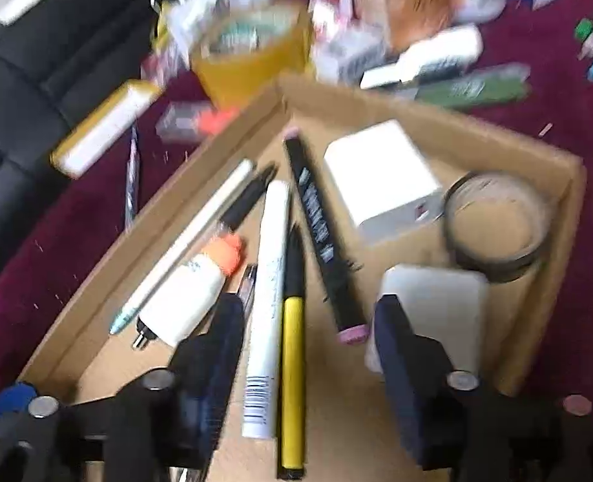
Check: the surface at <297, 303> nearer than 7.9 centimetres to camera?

no

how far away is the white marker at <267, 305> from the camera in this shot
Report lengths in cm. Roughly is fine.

about 19 centimetres

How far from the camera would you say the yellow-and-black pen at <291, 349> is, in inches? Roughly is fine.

about 7 inches

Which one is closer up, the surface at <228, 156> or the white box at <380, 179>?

the white box at <380, 179>

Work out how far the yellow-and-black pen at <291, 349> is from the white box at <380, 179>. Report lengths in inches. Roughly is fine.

about 4 inches

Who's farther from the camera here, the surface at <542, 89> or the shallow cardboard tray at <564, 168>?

the surface at <542, 89>

